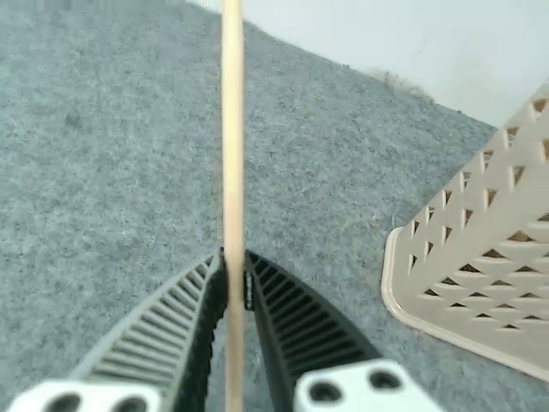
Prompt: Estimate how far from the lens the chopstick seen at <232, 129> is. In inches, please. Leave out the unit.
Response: 4.6

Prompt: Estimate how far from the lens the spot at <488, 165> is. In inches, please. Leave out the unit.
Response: 7.2

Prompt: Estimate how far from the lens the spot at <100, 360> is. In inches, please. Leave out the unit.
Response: 3.3

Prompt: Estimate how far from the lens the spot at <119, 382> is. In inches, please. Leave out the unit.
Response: 3.1

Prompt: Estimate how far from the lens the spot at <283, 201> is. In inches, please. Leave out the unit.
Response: 10.4

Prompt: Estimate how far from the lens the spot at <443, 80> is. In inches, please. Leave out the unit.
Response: 14.4

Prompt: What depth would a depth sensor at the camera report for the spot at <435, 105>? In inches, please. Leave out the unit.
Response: 14.9

